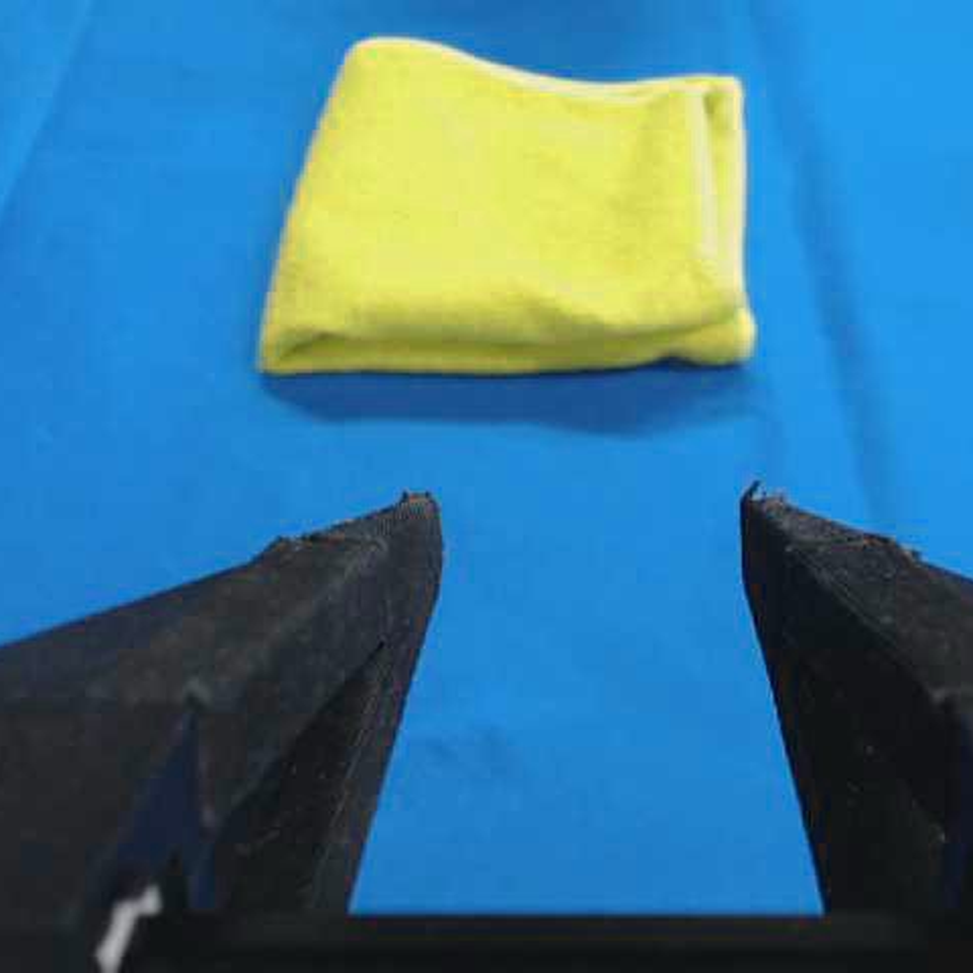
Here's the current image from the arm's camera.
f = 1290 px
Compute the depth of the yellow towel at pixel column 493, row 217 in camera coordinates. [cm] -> 40.3 cm.
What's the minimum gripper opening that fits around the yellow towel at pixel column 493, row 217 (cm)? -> 14.3 cm.
